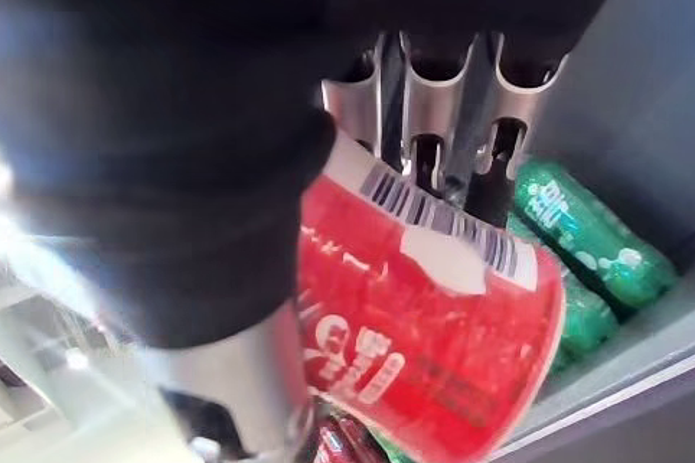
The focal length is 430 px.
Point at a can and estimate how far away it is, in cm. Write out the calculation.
Position in the image: (420, 333)
Edges: (352, 413), (467, 213)
Size in the image = sqrt((467 - 352)**2 + (413 - 213)**2) = 231 px
Physical size ~ 5.0 cm
Depth = focal length * physical size / size in the image = 430 * 5.0 / 231 = 9.3 cm
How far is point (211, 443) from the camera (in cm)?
7.7
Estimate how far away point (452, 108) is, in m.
0.119
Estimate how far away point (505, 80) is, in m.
0.113
